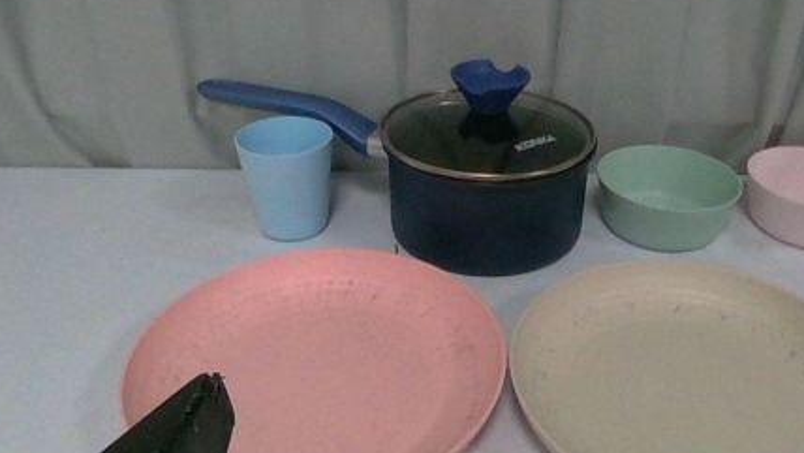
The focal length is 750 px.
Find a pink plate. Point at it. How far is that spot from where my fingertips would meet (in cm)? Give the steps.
Where the fingertips would meet: at (516, 381), depth ≈ 10.2 cm
Pink plate: at (314, 373), depth ≈ 47.6 cm
Ahead = object depth − fingertip depth = 47.6 − 10.2 = 37.4 cm
Right of the fingertips ≈ -9.5 cm
Down from the fingertips ≈ 7.4 cm
Straight-line distance = √(ahead² + right² + down²) = √(37.4² + (-9.5)² + 7.4²) = 39.3 cm
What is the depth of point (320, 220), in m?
0.618
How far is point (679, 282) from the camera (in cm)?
53.4
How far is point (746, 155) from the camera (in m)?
0.700
